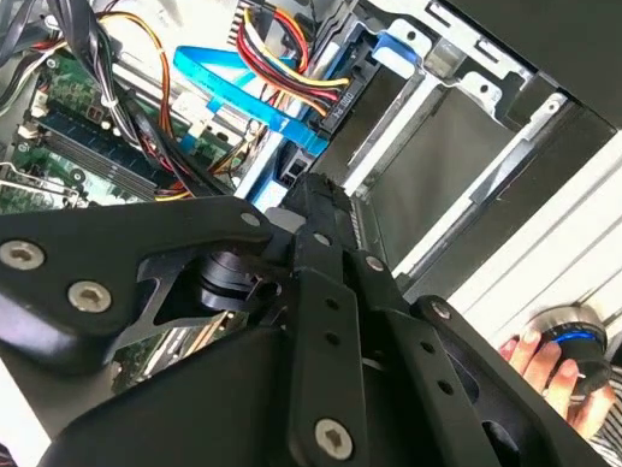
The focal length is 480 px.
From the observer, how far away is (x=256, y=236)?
0.372 ft

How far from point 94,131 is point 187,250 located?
11.10 inches

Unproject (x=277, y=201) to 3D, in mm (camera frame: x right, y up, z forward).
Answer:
(-15, 14, 216)

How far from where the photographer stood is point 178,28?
0.322 metres

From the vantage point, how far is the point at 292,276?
0.104 meters

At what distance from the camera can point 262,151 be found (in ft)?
0.704

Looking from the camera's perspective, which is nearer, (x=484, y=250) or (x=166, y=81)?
(x=484, y=250)

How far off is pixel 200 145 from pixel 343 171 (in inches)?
6.66

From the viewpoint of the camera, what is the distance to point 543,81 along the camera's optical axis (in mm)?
176

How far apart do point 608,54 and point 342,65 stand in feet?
0.308

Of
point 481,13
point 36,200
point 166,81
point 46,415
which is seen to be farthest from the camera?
point 36,200

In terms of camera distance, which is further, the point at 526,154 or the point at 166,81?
the point at 166,81

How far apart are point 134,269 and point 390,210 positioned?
25.8cm

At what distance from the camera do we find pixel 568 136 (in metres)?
0.182

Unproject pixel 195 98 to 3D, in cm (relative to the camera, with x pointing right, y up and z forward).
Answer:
(-7.1, 8.3, 29.0)

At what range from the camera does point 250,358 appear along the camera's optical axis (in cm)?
7.8

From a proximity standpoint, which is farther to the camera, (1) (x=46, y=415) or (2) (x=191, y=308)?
(2) (x=191, y=308)

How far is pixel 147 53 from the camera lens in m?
0.326

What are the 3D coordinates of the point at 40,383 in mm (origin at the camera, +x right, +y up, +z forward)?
(-37, -20, 63)

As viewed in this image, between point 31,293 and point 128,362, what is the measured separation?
41.4 centimetres

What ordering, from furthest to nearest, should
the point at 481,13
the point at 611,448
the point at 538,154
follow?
1. the point at 611,448
2. the point at 538,154
3. the point at 481,13

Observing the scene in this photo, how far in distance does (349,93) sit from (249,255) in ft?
0.330

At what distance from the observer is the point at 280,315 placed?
9.3 cm
